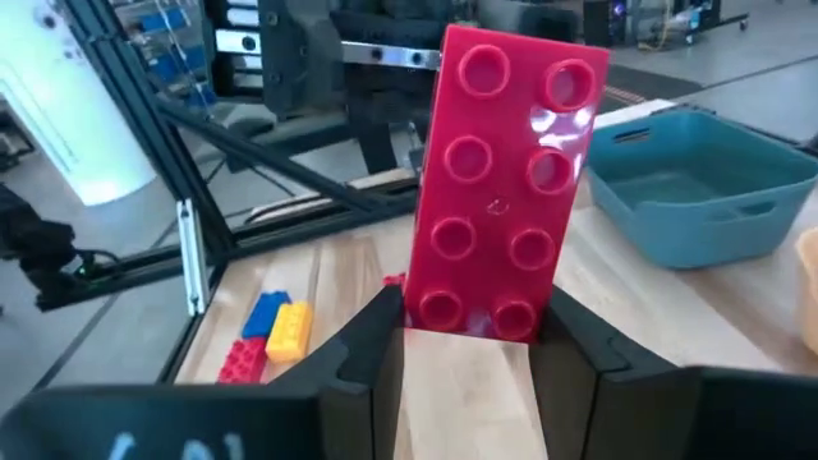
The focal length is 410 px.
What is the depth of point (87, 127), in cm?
341.5
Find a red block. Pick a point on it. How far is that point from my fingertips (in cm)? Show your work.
Where the fingertips would meet: pixel (454, 301), depth ≈ 10.9 cm
Red block: pixel (504, 187), depth ≈ 8.7 cm
Ahead = object depth - fingertip depth = 8.7 - 10.9 = -2.2 cm
Right of the fingertips ≈ 0.8 cm
Down from the fingertips ≈ -2.8 cm
Distance = √(ahead² + right² + down²) = √((-2.2)² + 0.8² + (-2.8)²) = 3.6 cm
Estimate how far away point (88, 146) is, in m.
3.466
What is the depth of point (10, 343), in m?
2.173
